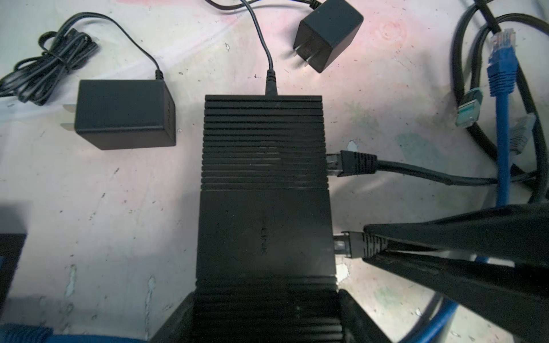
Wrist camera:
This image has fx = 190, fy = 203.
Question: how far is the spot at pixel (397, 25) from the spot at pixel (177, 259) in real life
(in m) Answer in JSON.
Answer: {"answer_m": 0.294}

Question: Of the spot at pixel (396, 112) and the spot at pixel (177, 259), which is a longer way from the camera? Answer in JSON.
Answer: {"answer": "spot at pixel (396, 112)"}

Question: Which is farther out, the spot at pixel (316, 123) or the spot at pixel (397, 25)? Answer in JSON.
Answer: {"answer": "spot at pixel (397, 25)"}

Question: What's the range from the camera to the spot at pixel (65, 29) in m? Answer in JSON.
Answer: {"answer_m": 0.139}

